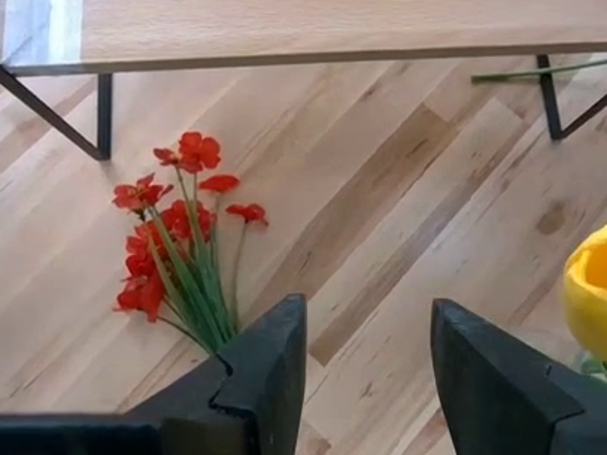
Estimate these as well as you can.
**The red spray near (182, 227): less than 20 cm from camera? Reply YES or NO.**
NO

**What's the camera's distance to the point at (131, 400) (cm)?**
37.8 cm

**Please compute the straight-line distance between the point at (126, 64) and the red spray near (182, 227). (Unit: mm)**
135 mm

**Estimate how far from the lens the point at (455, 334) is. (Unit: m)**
0.086 m

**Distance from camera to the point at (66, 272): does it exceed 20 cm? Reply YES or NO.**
YES

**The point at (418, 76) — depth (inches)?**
17.2 in

